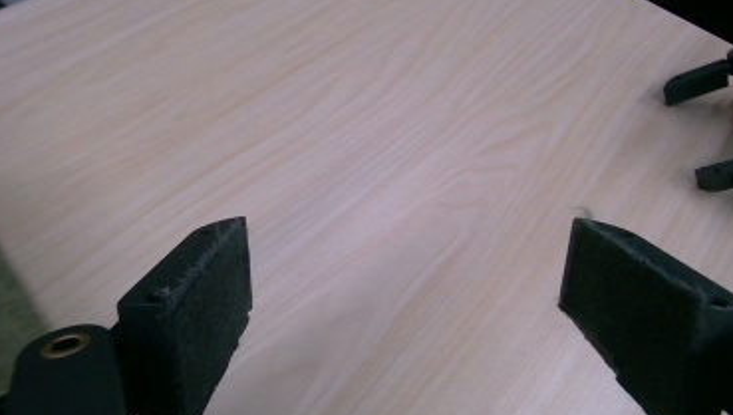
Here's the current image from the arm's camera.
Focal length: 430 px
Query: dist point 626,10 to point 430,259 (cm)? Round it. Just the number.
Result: 33
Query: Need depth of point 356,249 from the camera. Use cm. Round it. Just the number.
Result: 25
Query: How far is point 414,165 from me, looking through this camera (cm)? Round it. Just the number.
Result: 29
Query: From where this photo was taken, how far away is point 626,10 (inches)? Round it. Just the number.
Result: 16
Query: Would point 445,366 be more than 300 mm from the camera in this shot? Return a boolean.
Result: False
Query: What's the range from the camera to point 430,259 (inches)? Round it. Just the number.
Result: 10
